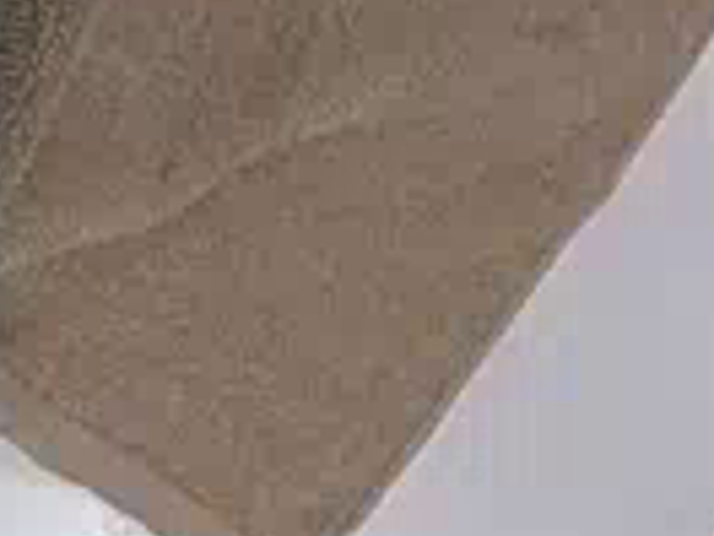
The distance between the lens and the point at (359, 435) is 41 cm.
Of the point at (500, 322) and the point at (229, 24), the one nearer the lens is the point at (229, 24).
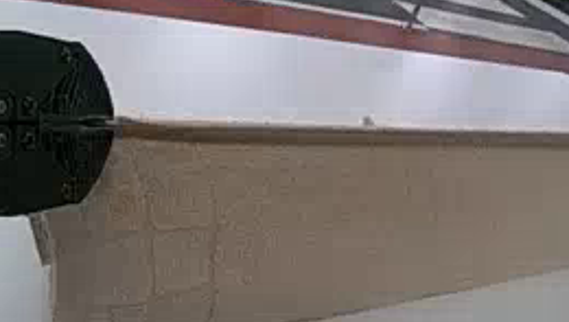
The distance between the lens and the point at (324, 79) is 58 cm.
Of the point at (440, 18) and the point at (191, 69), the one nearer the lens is the point at (191, 69).
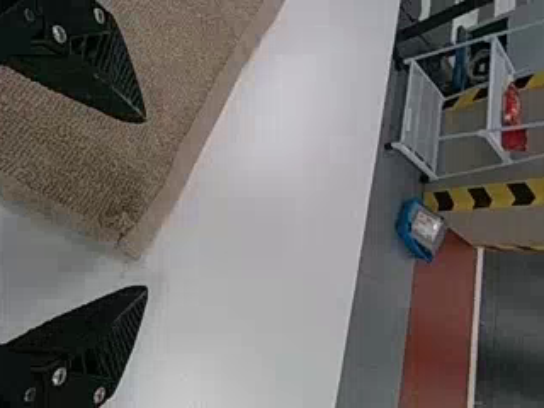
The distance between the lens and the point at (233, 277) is 25 cm.
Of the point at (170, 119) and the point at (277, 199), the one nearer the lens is the point at (170, 119).
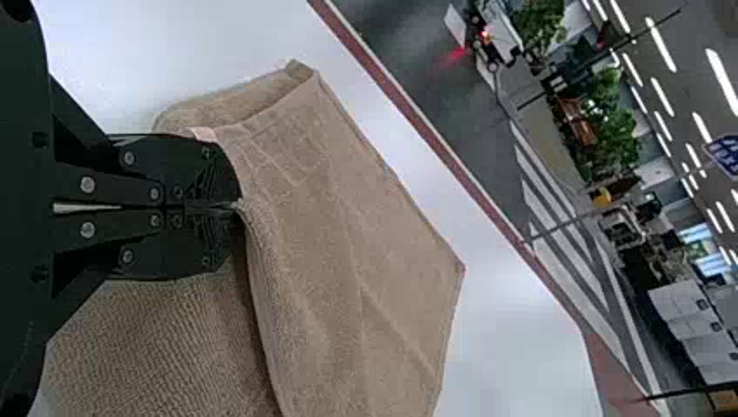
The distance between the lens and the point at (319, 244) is 33 cm.
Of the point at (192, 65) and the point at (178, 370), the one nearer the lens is the point at (178, 370).
